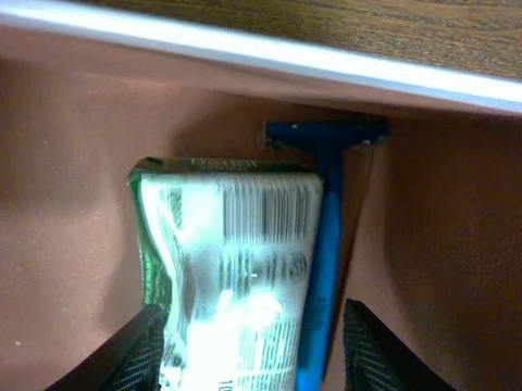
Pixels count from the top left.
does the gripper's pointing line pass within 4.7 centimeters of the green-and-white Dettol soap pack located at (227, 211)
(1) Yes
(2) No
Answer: 1
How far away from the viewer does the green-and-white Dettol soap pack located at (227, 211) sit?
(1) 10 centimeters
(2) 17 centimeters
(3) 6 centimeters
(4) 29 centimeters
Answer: 1
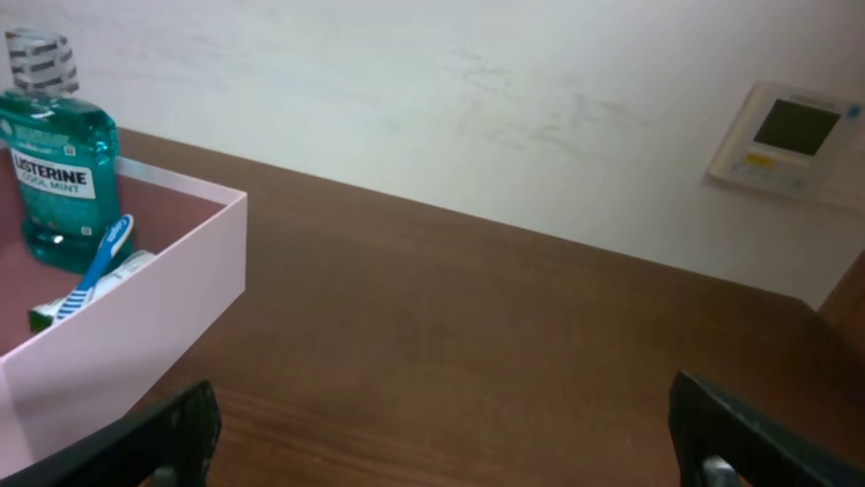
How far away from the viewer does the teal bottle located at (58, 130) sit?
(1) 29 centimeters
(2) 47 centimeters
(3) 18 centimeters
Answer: 1
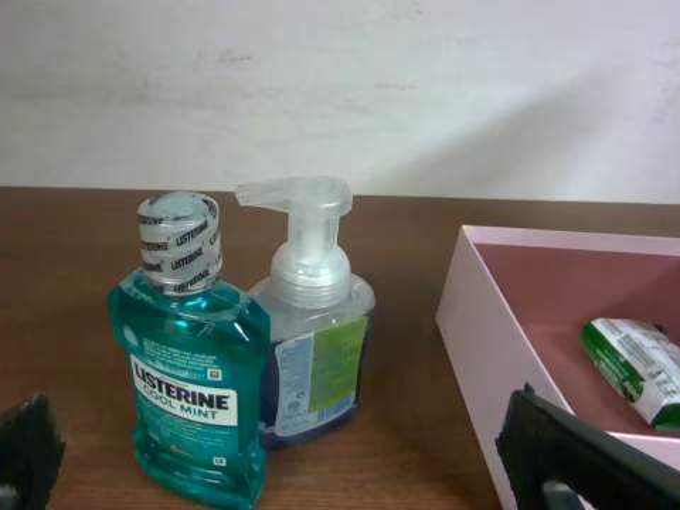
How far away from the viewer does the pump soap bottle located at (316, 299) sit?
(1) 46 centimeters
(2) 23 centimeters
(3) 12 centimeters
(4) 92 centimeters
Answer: 2
